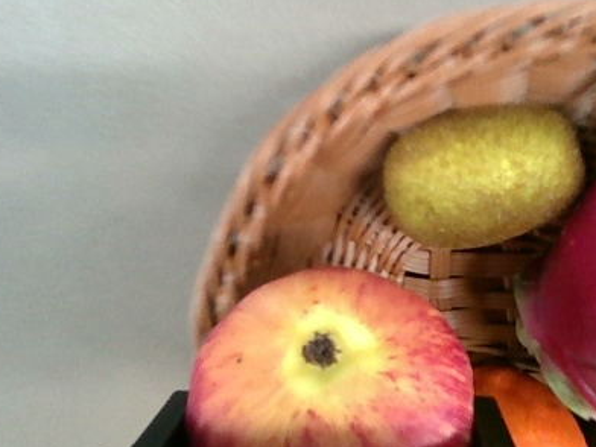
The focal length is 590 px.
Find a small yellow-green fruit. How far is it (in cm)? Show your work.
Pixel: (484, 172)
Edges: (385, 200), (579, 151)
Size in pixels = √((579 − 385)² + (200 − 151)²) = 200 px
True size ≈ 6.5 cm
Depth = focal length × true size / size in pixels = 590 × 6.5 / 200 = 19.2 cm
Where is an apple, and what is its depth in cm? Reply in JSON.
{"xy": [332, 414], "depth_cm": 11.8}
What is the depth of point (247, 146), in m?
0.255
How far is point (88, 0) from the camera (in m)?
0.241
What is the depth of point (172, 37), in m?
0.243
